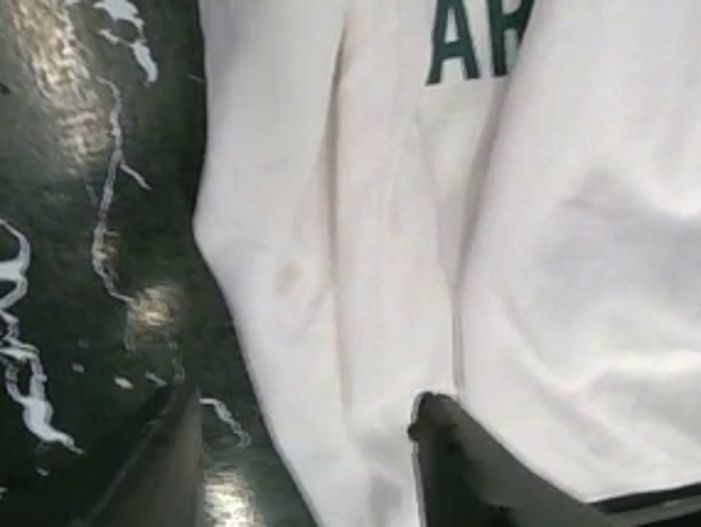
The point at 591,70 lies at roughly 26 cm from the camera.
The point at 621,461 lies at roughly 32 cm from the camera.
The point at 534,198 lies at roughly 27 cm from the camera.
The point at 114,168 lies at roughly 27 cm from the camera.
